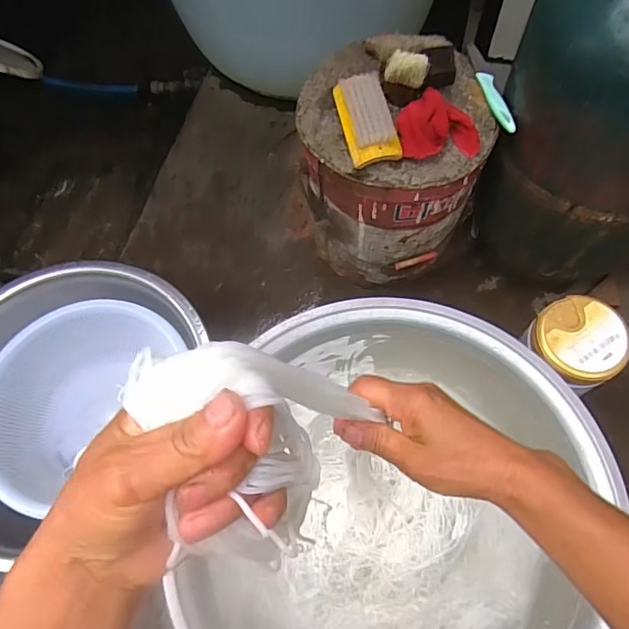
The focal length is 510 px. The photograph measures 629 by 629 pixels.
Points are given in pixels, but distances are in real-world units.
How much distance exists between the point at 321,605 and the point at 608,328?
1.693 feet

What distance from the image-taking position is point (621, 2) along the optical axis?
479 mm

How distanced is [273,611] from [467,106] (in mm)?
677

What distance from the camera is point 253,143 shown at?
1012 mm

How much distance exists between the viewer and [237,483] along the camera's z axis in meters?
0.216

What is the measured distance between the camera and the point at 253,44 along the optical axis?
0.965 meters

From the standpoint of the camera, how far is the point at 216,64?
99.4cm

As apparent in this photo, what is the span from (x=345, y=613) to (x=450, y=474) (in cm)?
40.6

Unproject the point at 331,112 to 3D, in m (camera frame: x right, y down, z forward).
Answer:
(0.022, -0.260, 0.653)

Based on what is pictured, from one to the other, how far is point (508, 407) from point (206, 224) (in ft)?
2.030

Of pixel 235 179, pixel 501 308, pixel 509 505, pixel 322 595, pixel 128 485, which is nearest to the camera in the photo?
pixel 128 485

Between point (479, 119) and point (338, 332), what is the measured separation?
1.108ft

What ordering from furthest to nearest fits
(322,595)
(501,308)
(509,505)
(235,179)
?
(235,179) → (501,308) → (322,595) → (509,505)

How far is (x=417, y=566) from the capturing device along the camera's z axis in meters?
0.643

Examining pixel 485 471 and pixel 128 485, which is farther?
pixel 485 471

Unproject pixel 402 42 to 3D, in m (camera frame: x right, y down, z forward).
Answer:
(0.103, -0.318, 0.595)

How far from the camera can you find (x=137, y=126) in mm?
1384

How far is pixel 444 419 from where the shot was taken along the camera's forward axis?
323mm

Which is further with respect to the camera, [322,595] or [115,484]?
[322,595]

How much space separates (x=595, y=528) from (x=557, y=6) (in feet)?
1.679

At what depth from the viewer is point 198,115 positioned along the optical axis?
103.2cm

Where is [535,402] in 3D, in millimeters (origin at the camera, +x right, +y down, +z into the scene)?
(302, 120, 694)
